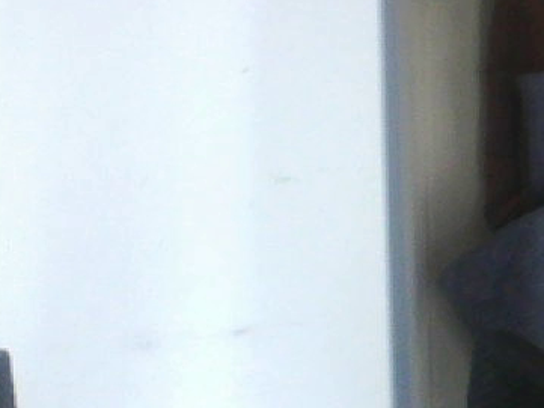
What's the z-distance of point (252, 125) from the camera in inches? 16.4
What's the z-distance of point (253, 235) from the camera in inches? 16.1
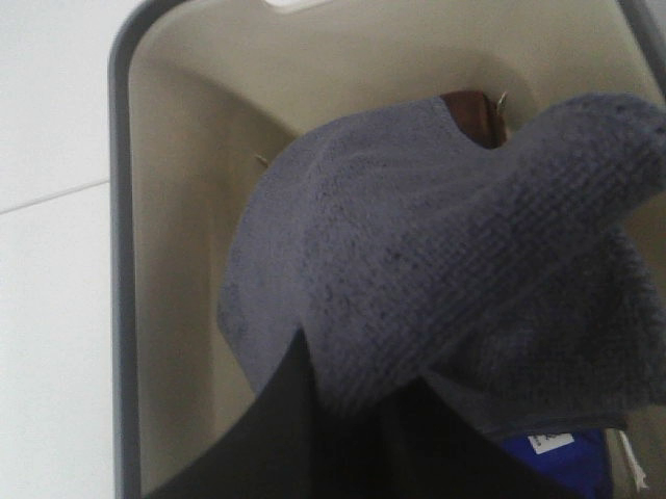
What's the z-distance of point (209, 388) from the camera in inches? 10.6
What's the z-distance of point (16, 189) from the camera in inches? 20.3
